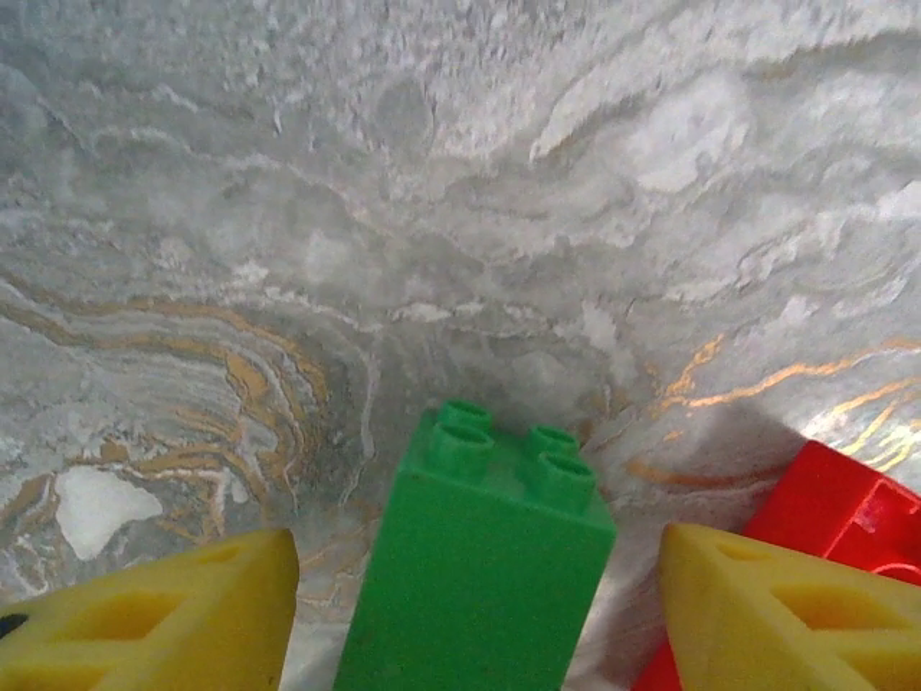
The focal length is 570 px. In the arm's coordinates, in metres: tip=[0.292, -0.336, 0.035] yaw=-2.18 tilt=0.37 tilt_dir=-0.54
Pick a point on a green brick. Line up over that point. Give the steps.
Green brick: at (494, 546)
Where the gripper would land: (475, 558)
Offset right in the picture ≈ 0.003 m
Offset up in the picture ≈ 0.007 m
Picture right, in the arm's axes = (cos(yaw), sin(yaw)) = (cos(-2.18), sin(-2.18)) = (-0.572, -0.820)
Picture up, in the arm's axes = (-sin(yaw), cos(yaw)) = (0.820, -0.572)
Move = offset right * picture right + offset up * picture up = 0.003 * (-0.572, -0.820) + 0.007 * (0.820, -0.572) = (0.004, -0.006) m
Goal = tip + move = (0.292, -0.336) + (0.004, -0.006) = (0.296, -0.342) m
Length of the move = sqrt(0.004^2 + (-0.006)^2) = 0.007 m
Lined up before the move (within 0.02 m)? 0.007 < 0.02, so yes
